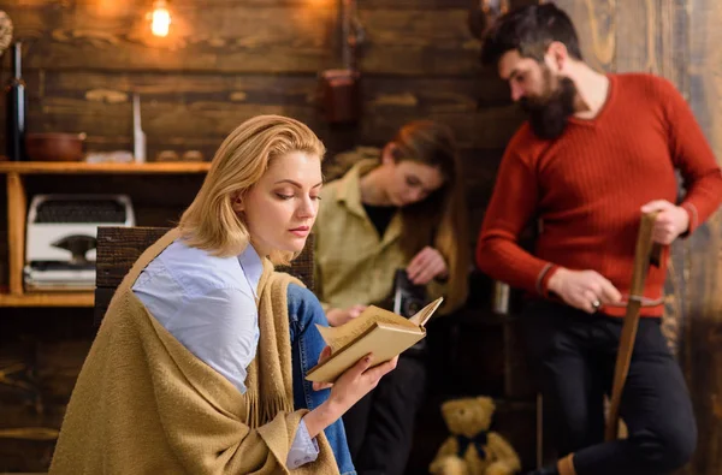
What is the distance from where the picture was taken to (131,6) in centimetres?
360

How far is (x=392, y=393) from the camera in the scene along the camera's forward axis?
9.65ft

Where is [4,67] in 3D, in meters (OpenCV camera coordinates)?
(-1.38, -0.66, 3.55)

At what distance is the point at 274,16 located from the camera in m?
3.63

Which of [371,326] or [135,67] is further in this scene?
[135,67]

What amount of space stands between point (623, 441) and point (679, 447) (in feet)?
0.48

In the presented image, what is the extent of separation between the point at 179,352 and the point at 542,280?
1.49 meters

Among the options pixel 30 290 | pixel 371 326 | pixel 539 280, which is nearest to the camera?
pixel 371 326

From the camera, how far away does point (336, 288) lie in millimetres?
3102

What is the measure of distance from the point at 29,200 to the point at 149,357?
92.2 inches

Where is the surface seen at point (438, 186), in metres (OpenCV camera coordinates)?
(0.26, -0.17, 3.10)

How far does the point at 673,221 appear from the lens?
2598 mm

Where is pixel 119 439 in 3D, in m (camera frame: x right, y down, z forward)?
(-0.39, 0.33, 1.48)

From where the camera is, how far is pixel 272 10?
11.9ft

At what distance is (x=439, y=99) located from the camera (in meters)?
3.62

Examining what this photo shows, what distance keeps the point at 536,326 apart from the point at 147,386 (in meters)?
1.56

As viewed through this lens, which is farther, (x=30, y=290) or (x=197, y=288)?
(x=30, y=290)

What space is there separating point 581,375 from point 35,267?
1975mm

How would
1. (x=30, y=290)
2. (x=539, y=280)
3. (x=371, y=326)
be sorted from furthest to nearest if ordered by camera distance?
(x=30, y=290)
(x=539, y=280)
(x=371, y=326)

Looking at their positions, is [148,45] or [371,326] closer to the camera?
[371,326]

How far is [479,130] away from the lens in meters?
3.61

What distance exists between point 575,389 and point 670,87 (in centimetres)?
97

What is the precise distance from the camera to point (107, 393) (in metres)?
1.49
